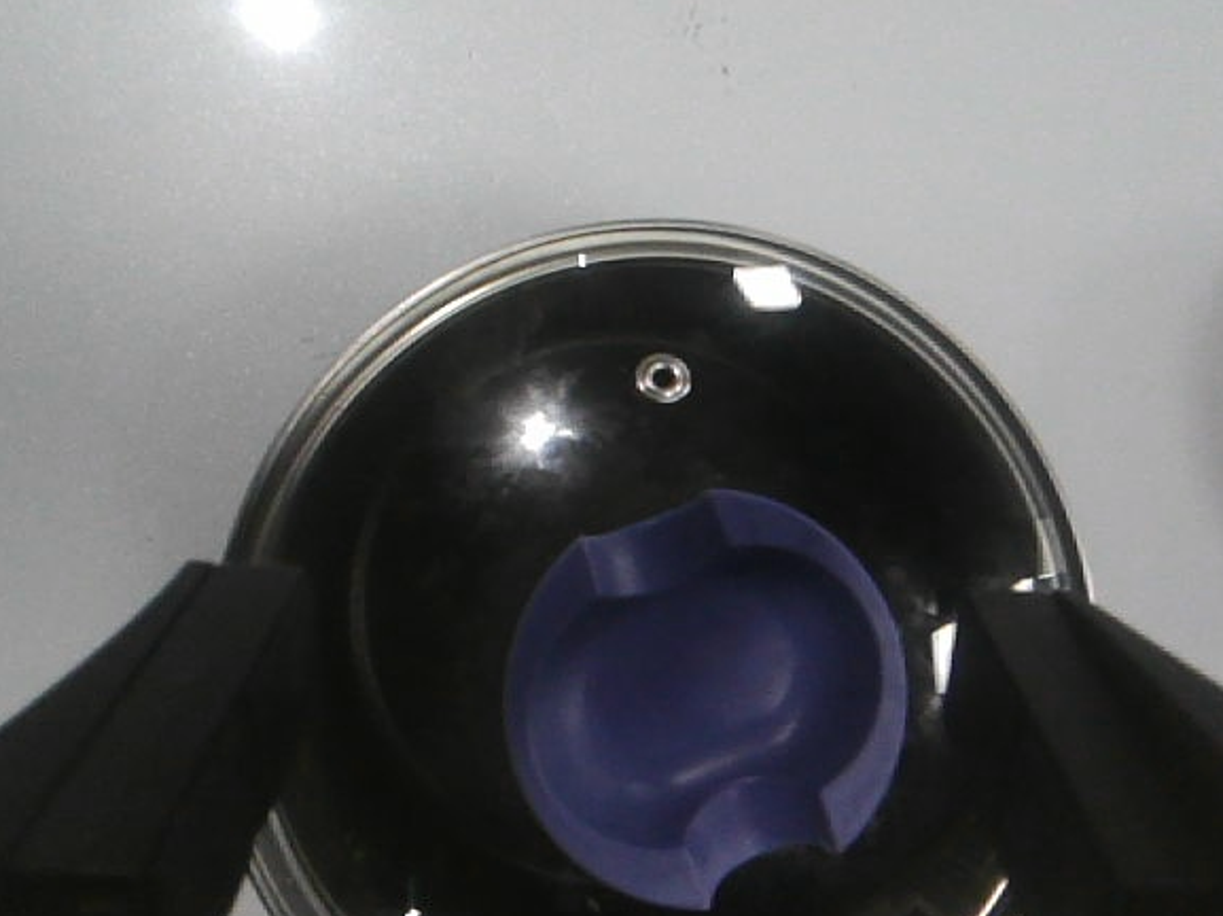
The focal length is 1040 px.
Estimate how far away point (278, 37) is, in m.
0.293
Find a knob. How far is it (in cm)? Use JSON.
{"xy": [704, 719], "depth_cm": 15.8}
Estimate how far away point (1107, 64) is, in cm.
32.1
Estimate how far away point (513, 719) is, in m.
0.151
